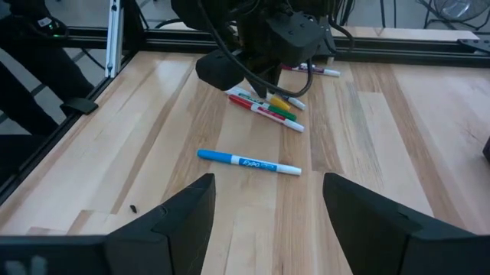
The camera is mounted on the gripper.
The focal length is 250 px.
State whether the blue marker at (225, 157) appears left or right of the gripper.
Left.
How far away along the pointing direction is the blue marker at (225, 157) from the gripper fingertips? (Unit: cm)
19.7cm.
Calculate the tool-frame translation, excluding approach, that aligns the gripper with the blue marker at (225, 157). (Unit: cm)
3.7cm to the left and 8.1cm down.
